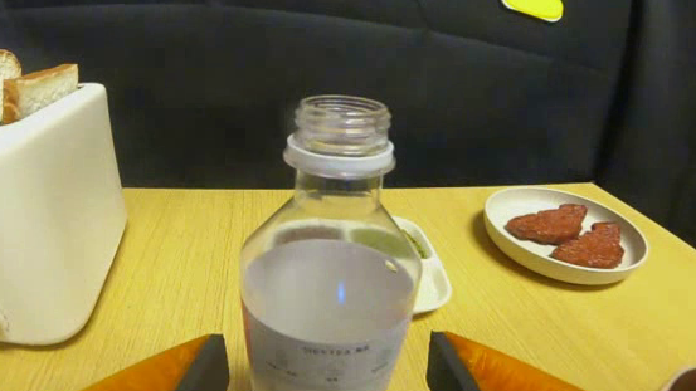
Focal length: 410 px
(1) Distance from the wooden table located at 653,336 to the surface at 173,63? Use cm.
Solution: Somewhere around 64.5 centimeters.
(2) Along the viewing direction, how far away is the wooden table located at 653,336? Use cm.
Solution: The camera is 27.5 centimeters from the wooden table located at 653,336.
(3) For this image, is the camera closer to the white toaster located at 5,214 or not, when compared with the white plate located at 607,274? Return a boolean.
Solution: true
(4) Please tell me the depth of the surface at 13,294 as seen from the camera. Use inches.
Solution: Roughly 6.9 inches from the viewpoint.
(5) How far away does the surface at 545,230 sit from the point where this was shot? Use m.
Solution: Roughly 0.421 meters.
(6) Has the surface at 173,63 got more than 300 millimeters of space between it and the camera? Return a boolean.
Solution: true
